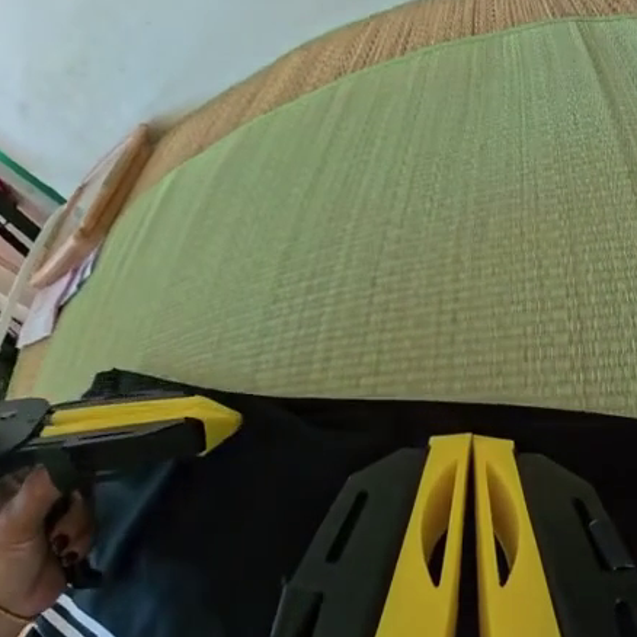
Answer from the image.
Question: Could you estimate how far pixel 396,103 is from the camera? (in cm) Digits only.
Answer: 56.2

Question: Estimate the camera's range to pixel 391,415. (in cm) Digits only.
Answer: 29.2

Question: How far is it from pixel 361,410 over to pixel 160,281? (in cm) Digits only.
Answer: 51.1

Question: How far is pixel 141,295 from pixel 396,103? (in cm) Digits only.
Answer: 50.1

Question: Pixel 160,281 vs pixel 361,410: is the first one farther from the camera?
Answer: yes

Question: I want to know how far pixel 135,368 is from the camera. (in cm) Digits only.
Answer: 60.9

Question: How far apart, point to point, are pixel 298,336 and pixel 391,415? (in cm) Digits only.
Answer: 14.8

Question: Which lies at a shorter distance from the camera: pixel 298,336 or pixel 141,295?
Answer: pixel 298,336

